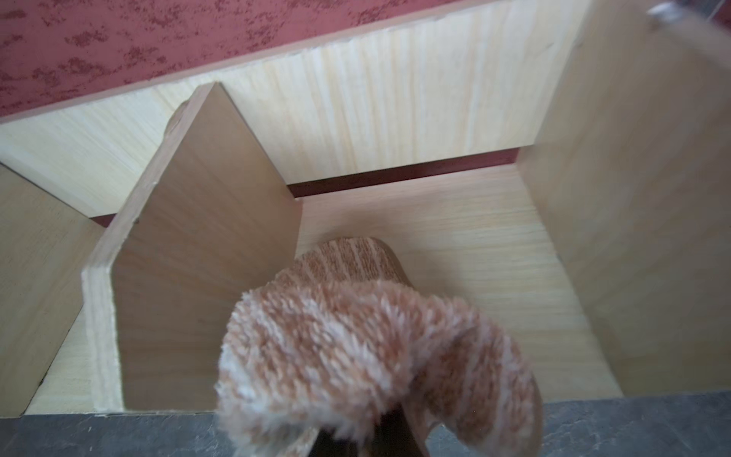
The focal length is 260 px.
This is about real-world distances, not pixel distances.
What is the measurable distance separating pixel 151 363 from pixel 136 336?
0.011 metres

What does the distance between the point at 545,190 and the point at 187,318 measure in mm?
210

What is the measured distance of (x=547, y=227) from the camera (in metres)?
0.170

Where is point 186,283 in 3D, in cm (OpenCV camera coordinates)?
(-7.4, 2.3, 10.8)

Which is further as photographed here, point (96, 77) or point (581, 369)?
point (96, 77)

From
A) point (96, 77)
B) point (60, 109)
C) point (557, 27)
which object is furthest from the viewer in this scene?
point (96, 77)

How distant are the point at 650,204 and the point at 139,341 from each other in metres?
0.193

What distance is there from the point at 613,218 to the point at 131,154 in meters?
0.286

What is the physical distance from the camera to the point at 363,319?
69mm

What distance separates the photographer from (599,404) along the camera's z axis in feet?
1.016

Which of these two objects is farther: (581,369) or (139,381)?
(581,369)

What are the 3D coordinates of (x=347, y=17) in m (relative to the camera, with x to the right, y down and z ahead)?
(-0.018, -0.250, 0.332)

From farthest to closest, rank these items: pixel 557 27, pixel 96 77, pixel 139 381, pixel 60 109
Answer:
pixel 96 77 > pixel 60 109 > pixel 557 27 > pixel 139 381

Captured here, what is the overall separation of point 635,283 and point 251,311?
0.152m

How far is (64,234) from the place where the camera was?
212 mm

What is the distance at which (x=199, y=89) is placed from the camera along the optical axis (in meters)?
0.136

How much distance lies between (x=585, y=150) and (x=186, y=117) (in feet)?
0.643

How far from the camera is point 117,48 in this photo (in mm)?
348

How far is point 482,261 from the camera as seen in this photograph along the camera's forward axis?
172 mm

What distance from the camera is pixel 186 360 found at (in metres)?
0.104

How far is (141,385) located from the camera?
0.287ft

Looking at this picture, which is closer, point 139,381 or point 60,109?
point 139,381

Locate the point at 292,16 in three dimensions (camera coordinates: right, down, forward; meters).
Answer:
(-0.088, -0.248, 0.329)
